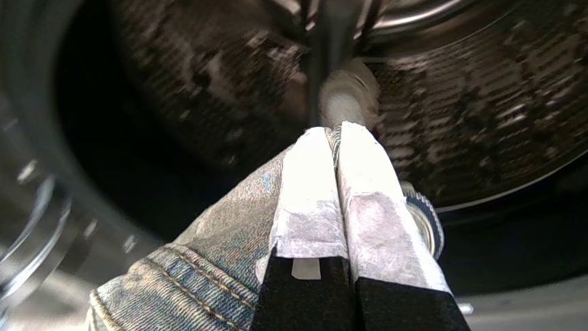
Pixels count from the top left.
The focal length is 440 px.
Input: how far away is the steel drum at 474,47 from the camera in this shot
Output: 0.697 m
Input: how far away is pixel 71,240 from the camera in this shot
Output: 0.368 m
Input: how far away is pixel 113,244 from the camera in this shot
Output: 0.420 m
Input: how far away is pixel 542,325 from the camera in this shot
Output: 0.448 m
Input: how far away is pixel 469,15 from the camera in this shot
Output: 0.709 m
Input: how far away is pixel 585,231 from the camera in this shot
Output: 0.366 m
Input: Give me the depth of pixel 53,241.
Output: 0.342 m
